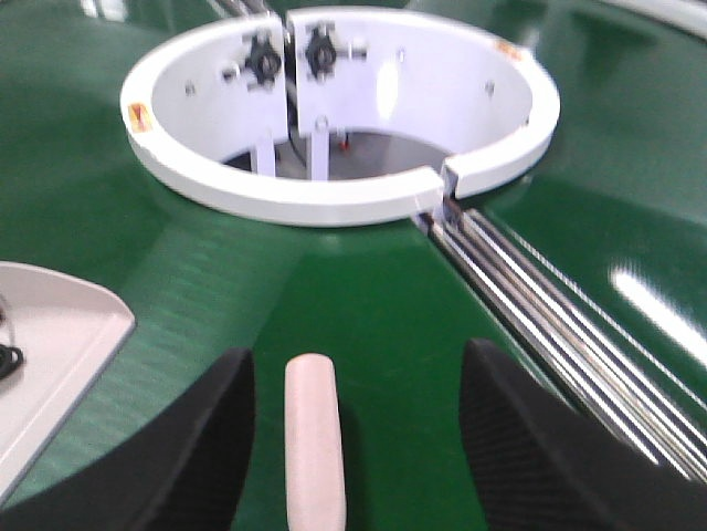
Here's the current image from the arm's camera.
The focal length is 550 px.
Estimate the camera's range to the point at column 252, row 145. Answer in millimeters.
1101 mm
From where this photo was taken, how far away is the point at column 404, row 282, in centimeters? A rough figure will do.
58 cm
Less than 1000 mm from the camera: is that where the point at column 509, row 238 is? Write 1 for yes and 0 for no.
1
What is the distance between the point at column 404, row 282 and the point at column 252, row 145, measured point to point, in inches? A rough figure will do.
25 in
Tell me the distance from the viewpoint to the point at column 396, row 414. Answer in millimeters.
459 mm
